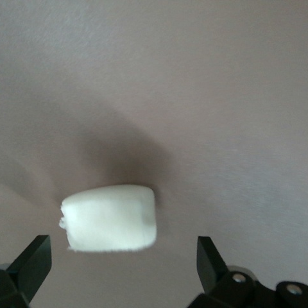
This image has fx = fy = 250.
Query: How far does the TCP still need to travel forward to reach the level of the bun near (110, 217)? Tell me briefly.
Result: It's 0.7 cm.
Query: What's the sideways correction so the jaws line up with the bun near (110, 217)? Tell me briefly.
Result: Close to 1.0 cm left.
